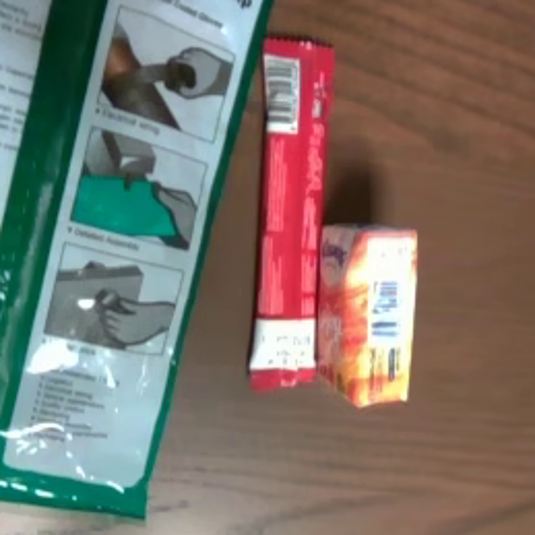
(1) If the small orange box seen at (368, 312) were pushed sideways toward the image's middle, would it go left or right?
Solution: left
(2) To slide the small orange box seen at (368, 312) away from the centre of the photo, which side of it should I push, left or right?
Solution: left
